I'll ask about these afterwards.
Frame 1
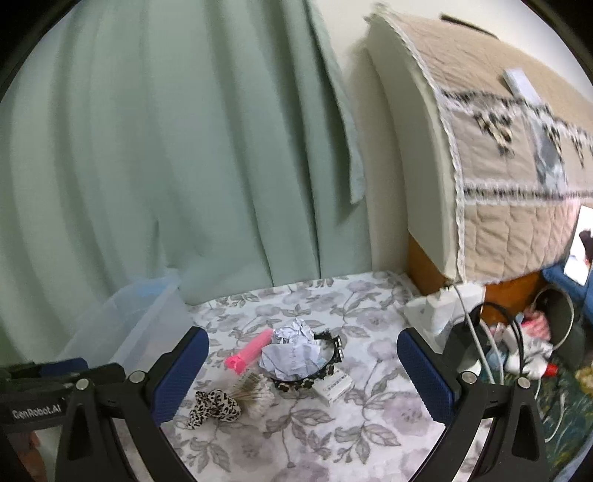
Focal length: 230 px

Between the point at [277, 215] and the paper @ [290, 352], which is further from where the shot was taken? The point at [277, 215]
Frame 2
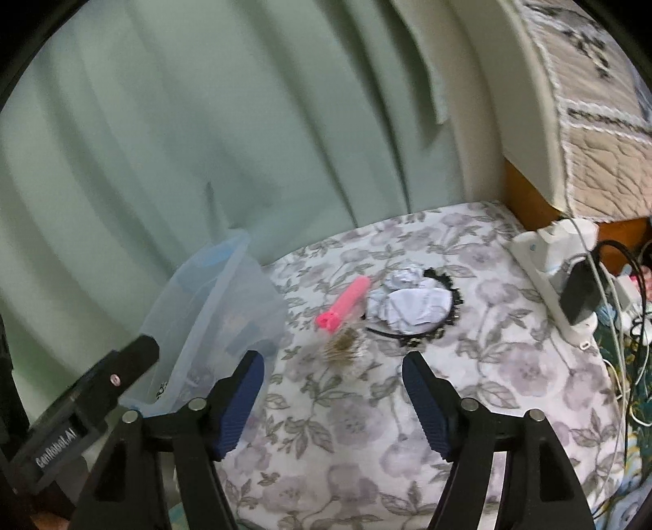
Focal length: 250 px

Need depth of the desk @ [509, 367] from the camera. 8.5 in
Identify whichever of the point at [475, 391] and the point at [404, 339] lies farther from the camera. The point at [404, 339]
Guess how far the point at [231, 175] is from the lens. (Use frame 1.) 18.0 in
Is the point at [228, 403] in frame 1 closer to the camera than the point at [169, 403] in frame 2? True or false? False
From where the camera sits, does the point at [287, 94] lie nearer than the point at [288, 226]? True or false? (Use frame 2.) True
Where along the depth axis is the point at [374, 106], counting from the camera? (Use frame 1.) 14.1 in
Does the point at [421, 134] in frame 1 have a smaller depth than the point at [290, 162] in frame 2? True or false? True
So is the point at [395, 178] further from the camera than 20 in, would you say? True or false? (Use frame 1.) False
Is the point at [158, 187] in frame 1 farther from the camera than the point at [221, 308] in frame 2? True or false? True
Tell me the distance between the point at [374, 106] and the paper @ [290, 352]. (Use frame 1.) 18.2 in
